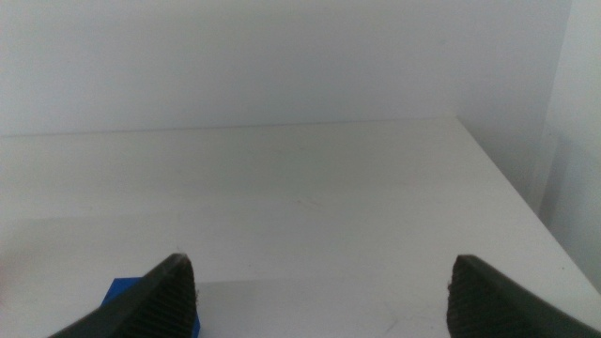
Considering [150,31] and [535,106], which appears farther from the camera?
[535,106]

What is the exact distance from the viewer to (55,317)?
1.113 ft

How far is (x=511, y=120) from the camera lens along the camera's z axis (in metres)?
0.668

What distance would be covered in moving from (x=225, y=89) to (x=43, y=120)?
0.290 meters

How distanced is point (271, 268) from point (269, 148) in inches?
9.63

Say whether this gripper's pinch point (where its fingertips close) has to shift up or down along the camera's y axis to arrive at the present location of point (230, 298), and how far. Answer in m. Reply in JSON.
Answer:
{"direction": "down", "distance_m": 0.076}

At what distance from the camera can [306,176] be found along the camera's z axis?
20.53 inches

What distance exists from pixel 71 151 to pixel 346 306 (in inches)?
18.46

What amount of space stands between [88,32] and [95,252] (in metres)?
0.344

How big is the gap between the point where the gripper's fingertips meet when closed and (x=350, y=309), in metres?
0.236

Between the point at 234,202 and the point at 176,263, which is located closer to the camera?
the point at 176,263

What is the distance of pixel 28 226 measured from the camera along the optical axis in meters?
0.452

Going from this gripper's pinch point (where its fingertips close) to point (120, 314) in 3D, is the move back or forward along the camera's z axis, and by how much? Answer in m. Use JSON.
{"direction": "back", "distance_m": 0.036}

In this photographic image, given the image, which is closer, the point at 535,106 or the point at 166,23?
the point at 166,23

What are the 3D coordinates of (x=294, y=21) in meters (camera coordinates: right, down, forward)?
(-0.008, -0.205, 0.592)

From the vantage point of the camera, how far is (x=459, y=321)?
0.360 ft

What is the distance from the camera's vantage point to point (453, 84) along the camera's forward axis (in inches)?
25.19

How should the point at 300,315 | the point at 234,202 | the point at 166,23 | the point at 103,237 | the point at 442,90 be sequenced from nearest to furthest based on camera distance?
the point at 300,315 < the point at 103,237 < the point at 234,202 < the point at 166,23 < the point at 442,90

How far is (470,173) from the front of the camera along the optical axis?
20.47 inches

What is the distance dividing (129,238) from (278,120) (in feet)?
1.020

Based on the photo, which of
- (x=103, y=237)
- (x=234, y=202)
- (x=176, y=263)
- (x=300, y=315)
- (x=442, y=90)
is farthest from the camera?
(x=442, y=90)

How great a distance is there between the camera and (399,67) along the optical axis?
0.625 metres

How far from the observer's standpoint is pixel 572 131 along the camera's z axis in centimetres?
60.1

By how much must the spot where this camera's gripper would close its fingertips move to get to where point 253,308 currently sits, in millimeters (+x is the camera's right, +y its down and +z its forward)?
(-44, 81, 223)

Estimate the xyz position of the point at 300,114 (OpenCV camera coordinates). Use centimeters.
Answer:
(0.1, -8.5, 66.0)

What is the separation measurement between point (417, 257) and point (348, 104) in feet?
1.054

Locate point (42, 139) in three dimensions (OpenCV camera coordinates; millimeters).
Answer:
(-391, -44, 648)
